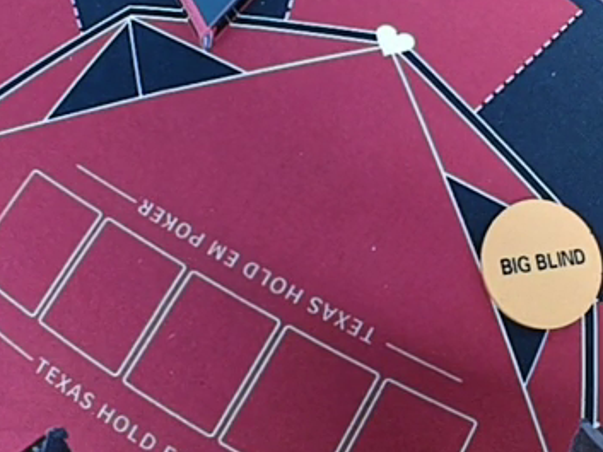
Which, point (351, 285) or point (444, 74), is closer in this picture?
point (351, 285)

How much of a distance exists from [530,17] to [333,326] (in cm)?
16.4

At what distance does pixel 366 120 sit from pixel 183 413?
0.125 m

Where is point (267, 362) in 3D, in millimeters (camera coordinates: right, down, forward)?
(-11, 45, 187)

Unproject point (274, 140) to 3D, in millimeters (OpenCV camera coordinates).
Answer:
(-10, -32, 213)

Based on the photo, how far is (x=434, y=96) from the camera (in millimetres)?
221

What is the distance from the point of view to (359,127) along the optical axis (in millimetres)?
216

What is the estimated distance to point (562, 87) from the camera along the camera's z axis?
0.226m

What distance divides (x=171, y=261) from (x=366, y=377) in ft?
0.251

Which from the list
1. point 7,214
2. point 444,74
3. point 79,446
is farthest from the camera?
point 444,74

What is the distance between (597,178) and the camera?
0.696 ft

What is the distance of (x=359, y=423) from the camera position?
0.595 ft

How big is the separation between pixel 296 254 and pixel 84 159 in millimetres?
88

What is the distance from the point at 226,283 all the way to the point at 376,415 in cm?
6.6

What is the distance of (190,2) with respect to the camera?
227mm

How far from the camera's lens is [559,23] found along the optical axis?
237mm

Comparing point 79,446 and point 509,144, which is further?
point 509,144

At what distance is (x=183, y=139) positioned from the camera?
212mm

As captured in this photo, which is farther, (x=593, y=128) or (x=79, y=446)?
(x=593, y=128)

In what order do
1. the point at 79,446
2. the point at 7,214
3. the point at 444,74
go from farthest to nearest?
the point at 444,74
the point at 7,214
the point at 79,446

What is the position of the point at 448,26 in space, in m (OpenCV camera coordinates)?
(0.063, -0.085, 0.233)

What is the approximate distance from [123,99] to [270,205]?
0.240ft

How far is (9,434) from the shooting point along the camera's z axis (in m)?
0.175
